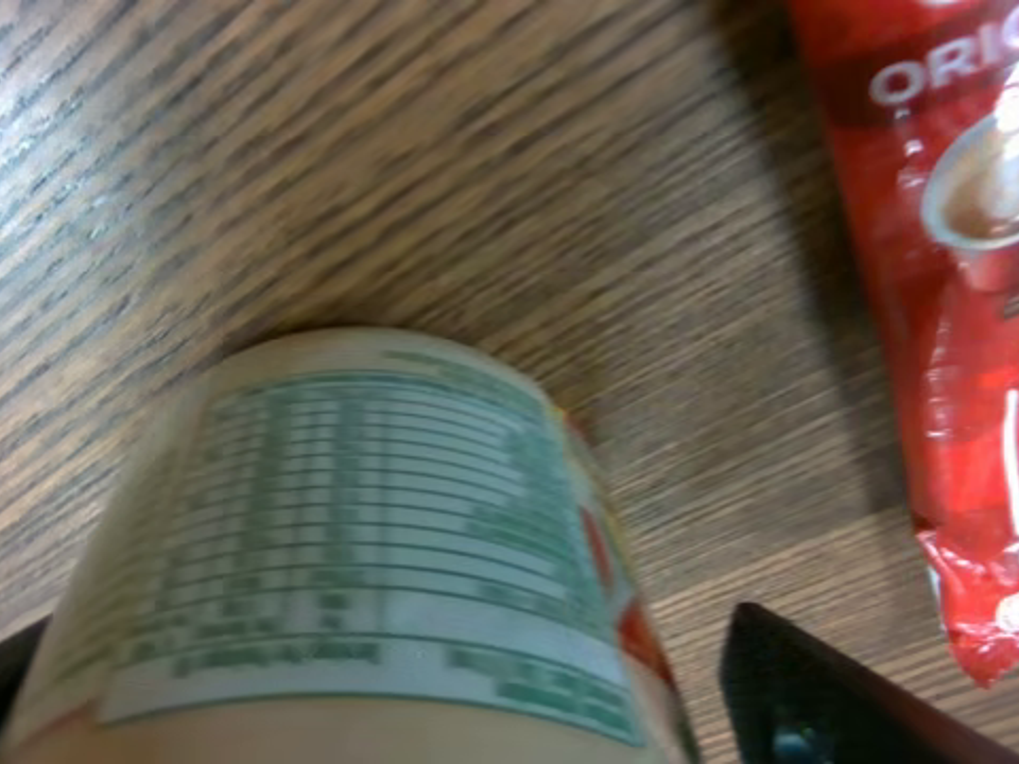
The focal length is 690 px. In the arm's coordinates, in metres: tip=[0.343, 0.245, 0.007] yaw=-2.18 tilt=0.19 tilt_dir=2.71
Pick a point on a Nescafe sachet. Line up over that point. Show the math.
Nescafe sachet: at (990, 319)
Spot straight below the gripper: (416, 527)
Offset right in the image ≈ 0.065 m
Offset up in the image ≈ 0.044 m
Image right, in the arm's axes = (cos(yaw), sin(yaw)) = (cos(-2.18), sin(-2.18)) = (-0.572, -0.820)
Image up, in the arm's axes = (-sin(yaw), cos(yaw)) = (0.820, -0.572)
Move = offset right * image right + offset up * image up = 0.065 * (-0.572, -0.820) + 0.044 * (0.820, -0.572) = (-0.001, -0.078) m
Target = tip + move = (0.343, 0.245) + (-0.001, -0.078) = (0.342, 0.167) m
Length of the move = sqrt((-0.001)^2 + (-0.078)^2) = 0.078 m
Lined up before moving (within 0.02 m)? 0.078 >= 0.02, so no
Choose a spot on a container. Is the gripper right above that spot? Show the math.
Container: at (364, 552)
Spot straight below the gripper: (416, 527)
Offset right in the image ≈ -0.005 m
Offset up in the image ≈ 0.038 m (measured parallel to the ground, though from here the point appears below the landing spot)
Image right, in the arm's axes = (cos(yaw), sin(yaw)) = (cos(-2.18), sin(-2.18)) = (-0.572, -0.820)
Image up, in the arm's axes = (-sin(yaw), cos(yaw)) = (0.820, -0.572)
Move = offset right * image right + offset up * image up = -0.005 * (-0.572, -0.820) + 0.038 * (0.820, -0.572) = (0.034, -0.018) m
Target = tip + move = (0.343, 0.245) + (0.034, -0.018) = (0.377, 0.227) m
Length of the move = sqrt(0.034^2 + (-0.018)^2) = 0.038 m
Lined up (within 0.02 m)? 0.038 >= 0.02, so no
